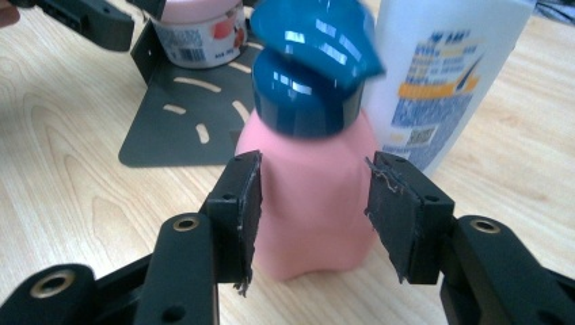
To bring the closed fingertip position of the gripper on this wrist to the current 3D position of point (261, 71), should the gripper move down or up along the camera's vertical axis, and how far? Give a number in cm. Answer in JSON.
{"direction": "up", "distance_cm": 3.1}

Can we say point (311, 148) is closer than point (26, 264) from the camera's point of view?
Yes

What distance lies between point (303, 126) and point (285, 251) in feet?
0.24

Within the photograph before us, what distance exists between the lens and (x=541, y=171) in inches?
8.45

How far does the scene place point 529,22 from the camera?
1.095ft

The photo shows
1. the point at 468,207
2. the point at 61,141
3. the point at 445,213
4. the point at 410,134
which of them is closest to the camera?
the point at 445,213

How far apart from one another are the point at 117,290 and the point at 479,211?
215 mm

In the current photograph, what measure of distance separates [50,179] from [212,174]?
0.13 m

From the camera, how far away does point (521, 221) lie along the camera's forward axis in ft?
0.63

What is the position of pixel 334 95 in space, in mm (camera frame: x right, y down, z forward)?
(12, -18, 78)

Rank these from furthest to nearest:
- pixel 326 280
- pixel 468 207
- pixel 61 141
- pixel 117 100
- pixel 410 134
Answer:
pixel 117 100, pixel 61 141, pixel 468 207, pixel 326 280, pixel 410 134

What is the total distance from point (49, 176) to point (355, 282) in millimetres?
247

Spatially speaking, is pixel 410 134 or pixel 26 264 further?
pixel 26 264

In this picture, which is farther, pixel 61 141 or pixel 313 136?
pixel 61 141

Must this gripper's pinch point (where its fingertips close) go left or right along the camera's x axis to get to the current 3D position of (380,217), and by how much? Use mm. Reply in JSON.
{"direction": "right", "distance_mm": 21}

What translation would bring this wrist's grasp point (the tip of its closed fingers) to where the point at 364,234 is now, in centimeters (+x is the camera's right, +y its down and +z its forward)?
(2.7, 2.7, 2.3)

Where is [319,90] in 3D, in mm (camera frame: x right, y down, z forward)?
(8, -19, 77)

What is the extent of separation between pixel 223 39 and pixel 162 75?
0.247 feet

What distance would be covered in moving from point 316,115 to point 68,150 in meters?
0.26

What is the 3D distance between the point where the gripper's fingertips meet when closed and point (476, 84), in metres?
0.09

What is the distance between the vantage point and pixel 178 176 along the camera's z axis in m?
0.23

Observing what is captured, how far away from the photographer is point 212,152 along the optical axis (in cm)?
23.8

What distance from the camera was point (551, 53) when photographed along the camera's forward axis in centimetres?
29.7

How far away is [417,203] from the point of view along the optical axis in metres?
0.07

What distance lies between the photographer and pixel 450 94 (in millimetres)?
130

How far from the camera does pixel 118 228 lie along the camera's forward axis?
20.5 cm

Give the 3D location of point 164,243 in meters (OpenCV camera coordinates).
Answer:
(-0.026, 0.017, 0.062)
